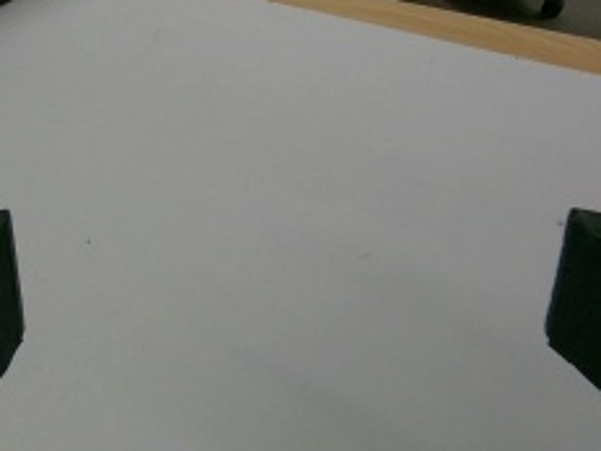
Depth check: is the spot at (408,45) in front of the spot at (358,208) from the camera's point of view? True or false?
False.

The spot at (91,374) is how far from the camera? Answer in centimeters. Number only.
22.0

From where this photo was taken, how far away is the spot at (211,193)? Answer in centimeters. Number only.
29.7

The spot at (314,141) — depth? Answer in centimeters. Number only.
33.0

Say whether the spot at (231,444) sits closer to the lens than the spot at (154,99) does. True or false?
True.

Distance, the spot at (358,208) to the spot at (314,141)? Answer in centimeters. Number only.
6.0

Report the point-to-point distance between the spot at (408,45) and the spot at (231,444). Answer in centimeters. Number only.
31.2

